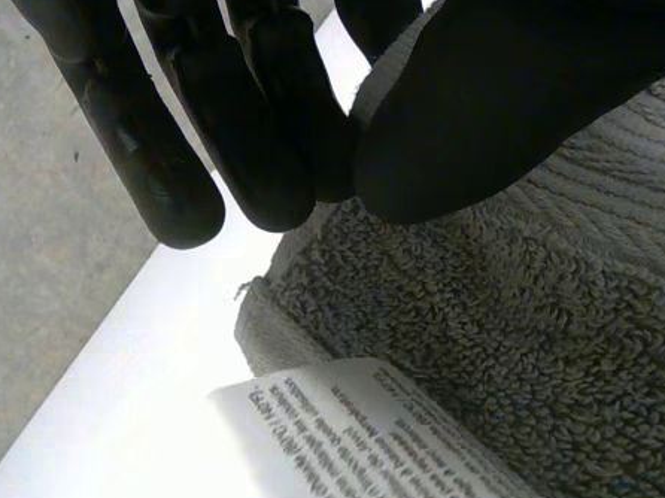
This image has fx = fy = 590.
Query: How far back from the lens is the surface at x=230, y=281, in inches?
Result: 14.2
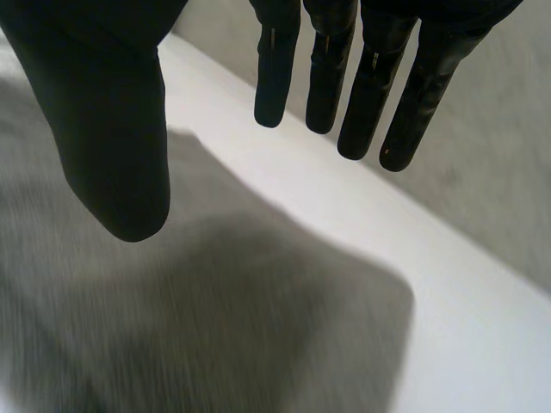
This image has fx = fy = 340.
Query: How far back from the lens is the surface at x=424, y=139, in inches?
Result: 24.2
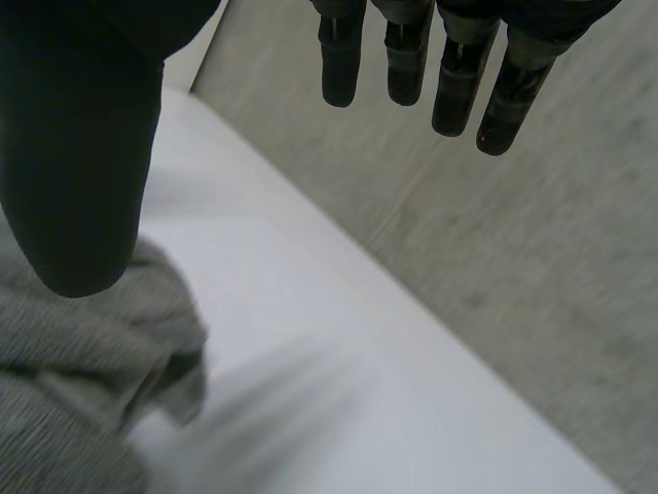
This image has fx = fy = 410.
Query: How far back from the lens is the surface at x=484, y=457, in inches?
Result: 19.3
